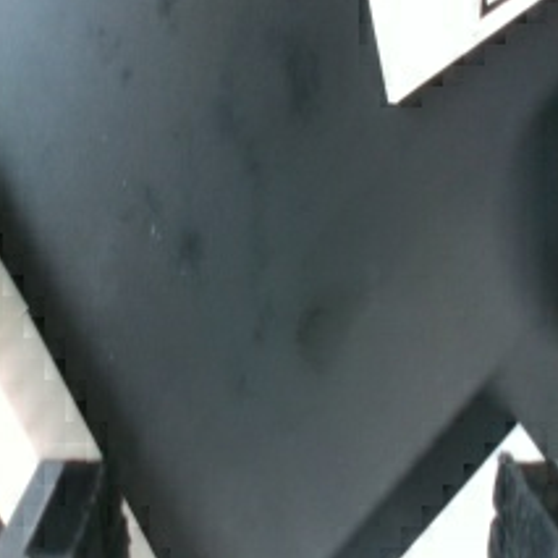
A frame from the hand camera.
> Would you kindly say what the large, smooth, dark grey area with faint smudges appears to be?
It appears to be a flat surface, perhaps a tabletop, though I can't be certain.
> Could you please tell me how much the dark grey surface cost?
I'm sorry, but the price of the surface can't be told from this photo.
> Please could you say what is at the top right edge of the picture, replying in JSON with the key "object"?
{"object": "a flat white item with a pointed corner and part of a black outline marking"}
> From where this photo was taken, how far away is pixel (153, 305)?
17.6 centimeters.
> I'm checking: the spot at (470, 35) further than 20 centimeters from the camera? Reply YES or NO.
NO.
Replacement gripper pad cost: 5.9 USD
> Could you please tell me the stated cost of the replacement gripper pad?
5.9 USD
